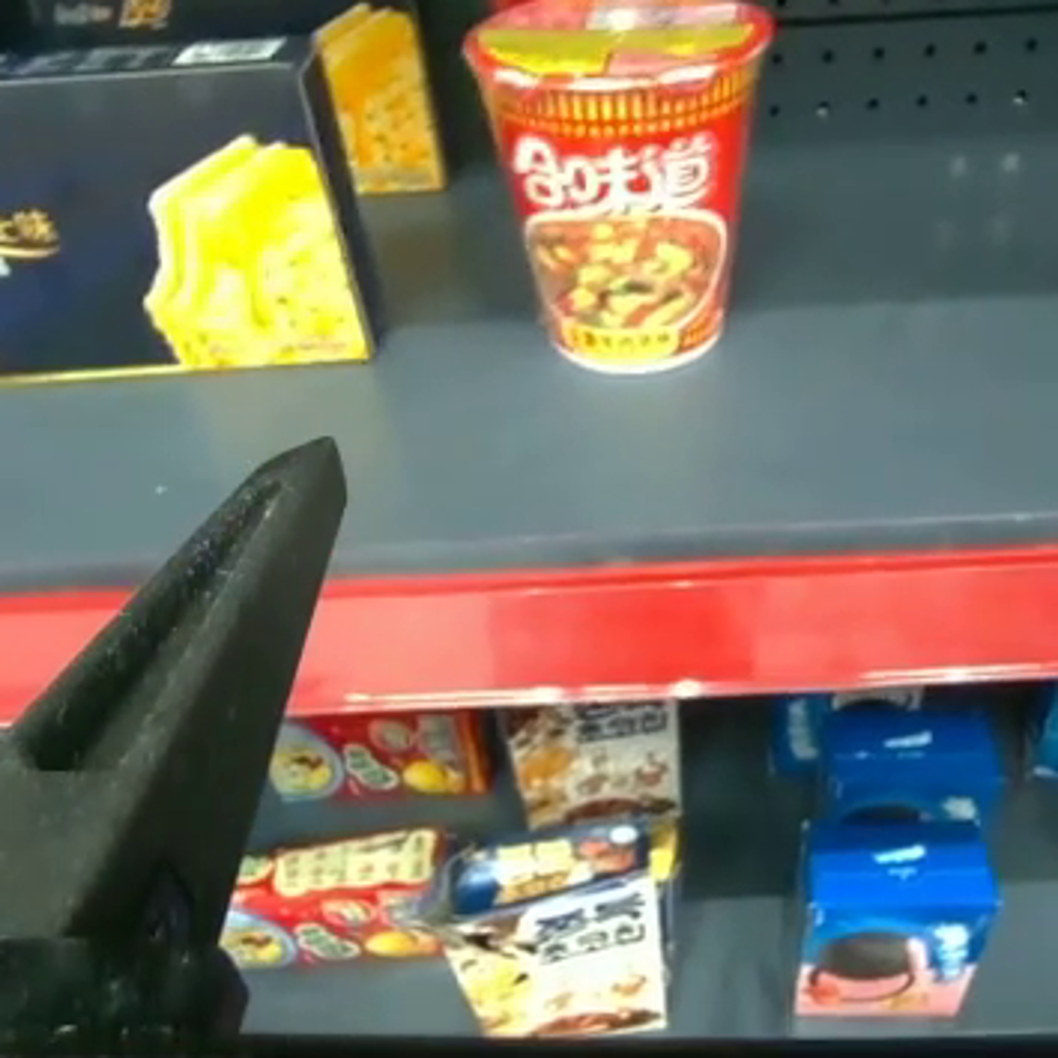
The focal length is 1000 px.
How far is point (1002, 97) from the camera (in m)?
0.49
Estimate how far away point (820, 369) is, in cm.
34.7
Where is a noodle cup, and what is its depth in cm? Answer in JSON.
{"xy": [623, 177], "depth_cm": 29.1}
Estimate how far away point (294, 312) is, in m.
0.34
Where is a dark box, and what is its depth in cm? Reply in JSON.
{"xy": [82, 204], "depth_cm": 31.2}
